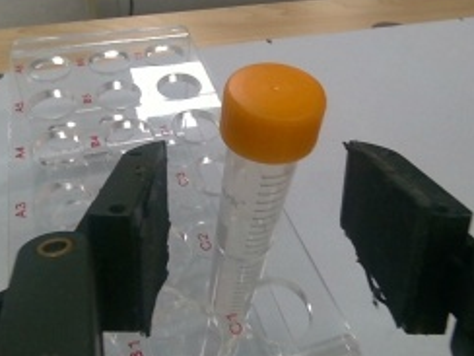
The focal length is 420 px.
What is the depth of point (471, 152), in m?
0.26
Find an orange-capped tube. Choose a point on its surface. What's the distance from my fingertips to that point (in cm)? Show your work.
Where the fingertips would meet: at (251, 176), depth ≈ 11.2 cm
Orange-capped tube: at (272, 96), depth ≈ 8.3 cm
Forward = object depth − fingertip depth = 8.3 − 11.2 = -2.9 cm
Right of the fingertips ≈ 0.2 cm
Down from the fingertips ≈ -1.6 cm
Distance = √(forward² + right² + down²) = √((-2.9)² + 0.2² + (-1.6)²) = 3.3 cm
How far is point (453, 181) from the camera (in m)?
0.24
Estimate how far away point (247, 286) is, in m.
0.11
